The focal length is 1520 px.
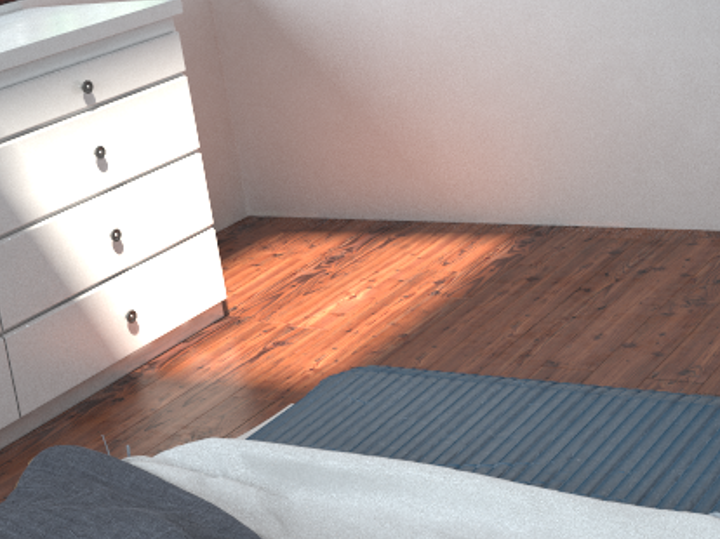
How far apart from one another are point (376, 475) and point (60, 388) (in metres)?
1.65

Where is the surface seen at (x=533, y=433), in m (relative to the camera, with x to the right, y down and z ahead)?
(0.28, 0.26, 2.49)

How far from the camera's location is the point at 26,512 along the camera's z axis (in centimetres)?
221

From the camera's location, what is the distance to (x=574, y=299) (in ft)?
12.8

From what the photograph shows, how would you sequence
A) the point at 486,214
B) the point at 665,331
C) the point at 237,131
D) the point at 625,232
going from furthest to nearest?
1. the point at 237,131
2. the point at 486,214
3. the point at 625,232
4. the point at 665,331

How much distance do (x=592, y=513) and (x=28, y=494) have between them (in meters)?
0.84

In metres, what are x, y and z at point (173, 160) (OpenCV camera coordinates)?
(-0.49, -0.29, 4.01)

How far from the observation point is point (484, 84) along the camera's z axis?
4468 mm

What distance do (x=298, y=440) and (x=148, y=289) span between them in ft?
4.60

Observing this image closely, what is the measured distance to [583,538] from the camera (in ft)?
6.71

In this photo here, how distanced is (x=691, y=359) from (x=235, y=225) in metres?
2.06

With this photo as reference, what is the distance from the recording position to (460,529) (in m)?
2.15

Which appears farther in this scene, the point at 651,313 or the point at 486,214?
the point at 486,214

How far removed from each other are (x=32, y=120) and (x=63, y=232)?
283 mm

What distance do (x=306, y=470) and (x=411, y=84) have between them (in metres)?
2.48

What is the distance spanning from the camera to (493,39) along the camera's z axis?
4.39 metres

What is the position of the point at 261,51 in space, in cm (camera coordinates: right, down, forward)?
(-32, -70, 490)

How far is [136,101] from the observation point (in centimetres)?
385

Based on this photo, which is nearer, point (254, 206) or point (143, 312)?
point (143, 312)

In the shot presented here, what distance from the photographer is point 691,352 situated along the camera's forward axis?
345cm

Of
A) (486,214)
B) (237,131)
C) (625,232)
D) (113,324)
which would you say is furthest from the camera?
(237,131)

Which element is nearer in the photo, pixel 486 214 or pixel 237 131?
pixel 486 214

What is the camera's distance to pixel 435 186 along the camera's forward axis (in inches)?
185
